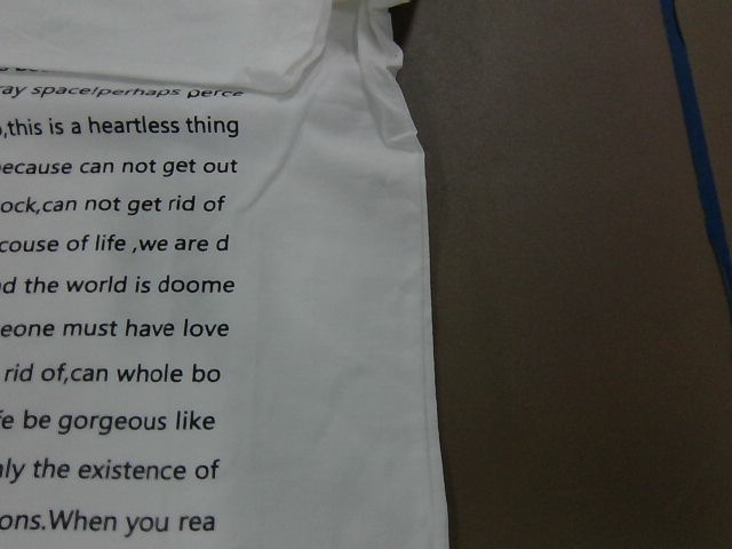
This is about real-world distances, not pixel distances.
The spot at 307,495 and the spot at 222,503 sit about 3.9 cm from each other.
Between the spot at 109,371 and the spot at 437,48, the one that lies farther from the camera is the spot at 437,48.
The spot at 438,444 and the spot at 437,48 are 22.1 cm apart.
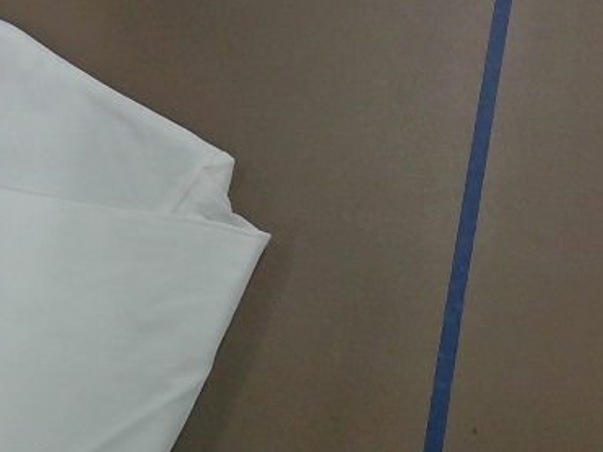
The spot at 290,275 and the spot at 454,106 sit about 14.5 cm from each other.
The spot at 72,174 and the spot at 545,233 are 28.0 cm apart.
